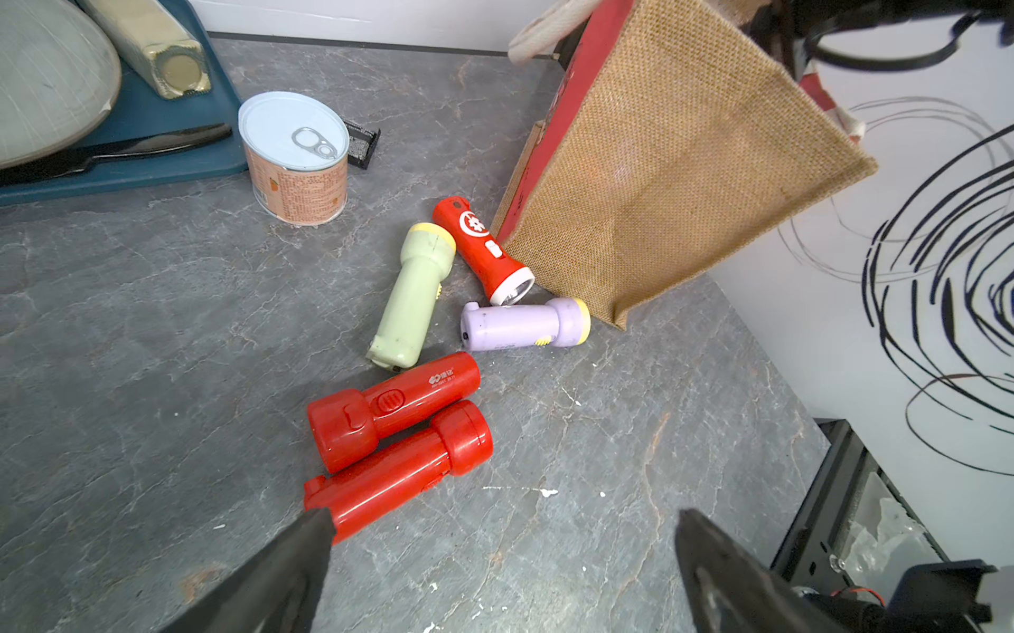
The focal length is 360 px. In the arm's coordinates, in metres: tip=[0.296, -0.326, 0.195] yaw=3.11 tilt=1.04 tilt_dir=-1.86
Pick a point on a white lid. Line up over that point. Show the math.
White lid: pixel (272, 113)
Spot straight below the gripper: (395, 529)
Error right in the image ~ -0.140 m
Error up in the image ~ 0.261 m
Image right, in the arm's axes = (cos(yaw), sin(yaw)) = (cos(3.11), sin(3.11)) = (-1.000, 0.032)
Image up, in the arm's axes = (-sin(yaw), cos(yaw)) = (-0.032, -1.000)
Move = error right * image right + error up * image up = -0.140 * (-1.000, 0.032) + 0.261 * (-0.032, -1.000) = (0.132, -0.265) m
Goal = tip + move = (0.296, -0.326) + (0.132, -0.265) = (0.428, -0.591) m
Distance to move = sqrt(0.132**2 + (-0.265)**2) = 0.296 m
Lined up before moving (within 0.02 m)? 0.296 >= 0.02, so no
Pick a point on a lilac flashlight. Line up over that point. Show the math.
Lilac flashlight: pixel (554, 324)
Spot straight below the gripper: (395, 529)
Error right in the image ~ 0.116 m
Error up in the image ~ 0.156 m
Image right, in the arm's axes = (cos(yaw), sin(yaw)) = (cos(3.11), sin(3.11)) = (-1.000, 0.032)
Image up, in the arm's axes = (-sin(yaw), cos(yaw)) = (-0.032, -1.000)
Move = error right * image right + error up * image up = 0.116 * (-1.000, 0.032) + 0.156 * (-0.032, -1.000) = (-0.121, -0.152) m
Goal = tip + move = (0.296, -0.326) + (-0.121, -0.152) = (0.175, -0.478) m
Distance to move = sqrt((-0.121)**2 + (-0.152)**2) = 0.194 m
Lined up before moving (within 0.02 m)? 0.194 >= 0.02, so no
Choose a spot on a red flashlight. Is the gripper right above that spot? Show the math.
Red flashlight: pixel (505, 275)
Spot straight below the gripper: (395, 529)
Error right in the image ~ 0.063 m
Error up in the image ~ 0.189 m
Image right, in the arm's axes = (cos(yaw), sin(yaw)) = (cos(3.11), sin(3.11)) = (-1.000, 0.032)
Image up, in the arm's axes = (-sin(yaw), cos(yaw)) = (-0.032, -1.000)
Move = error right * image right + error up * image up = 0.063 * (-1.000, 0.032) + 0.189 * (-0.032, -1.000) = (-0.069, -0.187) m
Goal = tip + move = (0.296, -0.326) + (-0.069, -0.187) = (0.227, -0.513) m
Distance to move = sqrt((-0.069)**2 + (-0.187)**2) = 0.199 m
Lined up (within 0.02 m)? 0.199 >= 0.02, so no
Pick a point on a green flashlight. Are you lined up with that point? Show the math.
Green flashlight: pixel (428, 249)
Spot straight below the gripper: (395, 529)
Error right in the image ~ -0.008 m, after correcting for the viewing angle (in raw pixels, the point is right of the landing spot)
Error up in the image ~ 0.193 m
Image right, in the arm's axes = (cos(yaw), sin(yaw)) = (cos(3.11), sin(3.11)) = (-1.000, 0.032)
Image up, in the arm's axes = (-sin(yaw), cos(yaw)) = (-0.032, -1.000)
Move = error right * image right + error up * image up = -0.008 * (-1.000, 0.032) + 0.193 * (-0.032, -1.000) = (0.002, -0.193) m
Goal = tip + move = (0.296, -0.326) + (0.002, -0.193) = (0.298, -0.519) m
Distance to move = sqrt(0.002**2 + (-0.193)**2) = 0.193 m
Lined up (within 0.02 m)? 0.193 >= 0.02, so no
